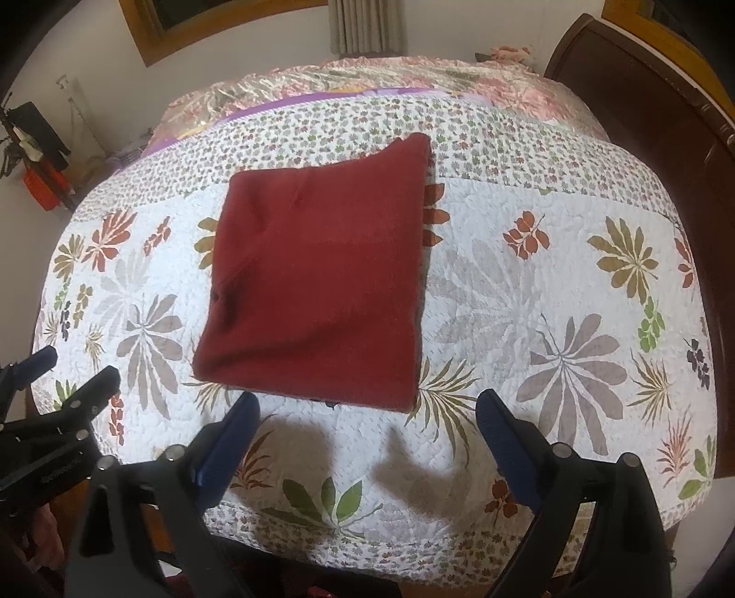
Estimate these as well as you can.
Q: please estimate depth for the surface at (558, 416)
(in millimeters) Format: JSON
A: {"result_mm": 214}
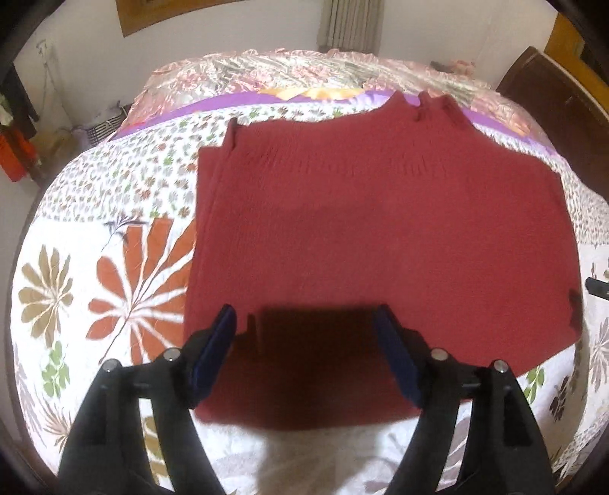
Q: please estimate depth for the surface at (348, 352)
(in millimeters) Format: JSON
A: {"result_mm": 153}
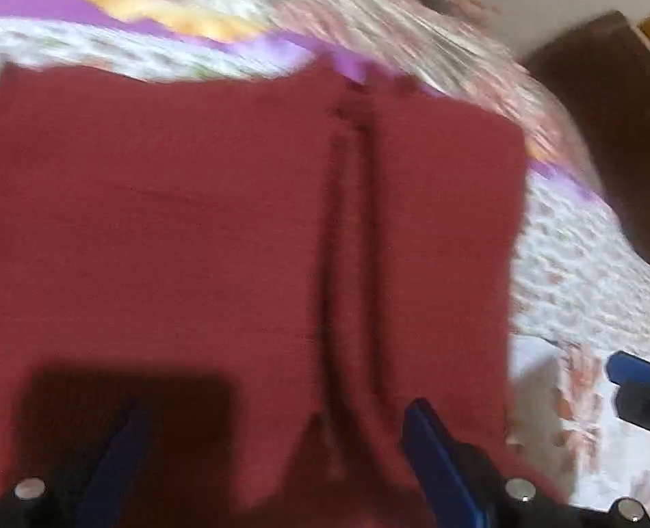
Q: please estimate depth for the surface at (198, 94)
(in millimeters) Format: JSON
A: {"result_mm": 208}
